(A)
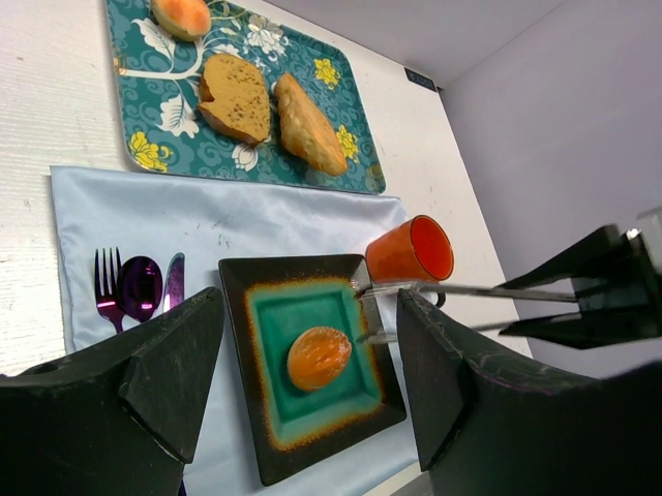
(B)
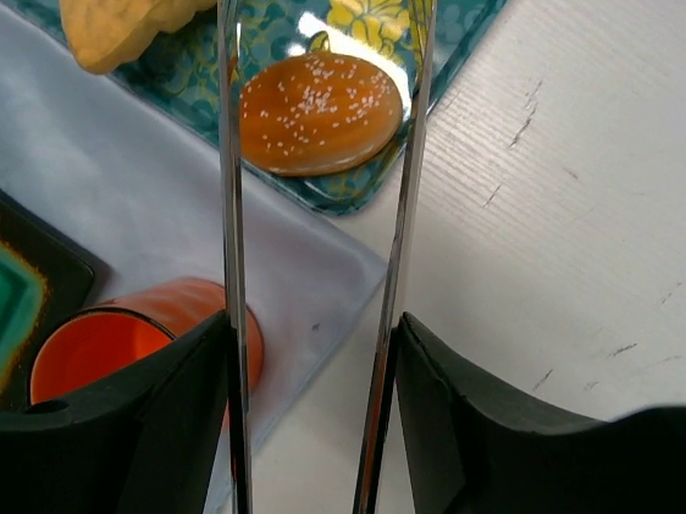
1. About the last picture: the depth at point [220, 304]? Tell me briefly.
252 mm from the camera.
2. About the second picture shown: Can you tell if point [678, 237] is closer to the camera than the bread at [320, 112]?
No
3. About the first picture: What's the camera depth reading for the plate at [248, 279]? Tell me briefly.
Estimated at 411 mm.
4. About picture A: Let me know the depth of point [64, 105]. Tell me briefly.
Its depth is about 368 mm.
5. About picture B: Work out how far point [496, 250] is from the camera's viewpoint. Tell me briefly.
252 mm from the camera.
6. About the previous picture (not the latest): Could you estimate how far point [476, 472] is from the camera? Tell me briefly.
The depth is 75 mm.
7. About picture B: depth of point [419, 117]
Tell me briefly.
239 mm from the camera.
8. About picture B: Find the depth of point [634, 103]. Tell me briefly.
I'd say 232 mm.
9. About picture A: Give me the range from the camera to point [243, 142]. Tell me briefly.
It's roughly 486 mm from the lens.
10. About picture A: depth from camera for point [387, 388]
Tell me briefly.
Approximately 483 mm.
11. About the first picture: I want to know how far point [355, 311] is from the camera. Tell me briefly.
Maybe 498 mm.
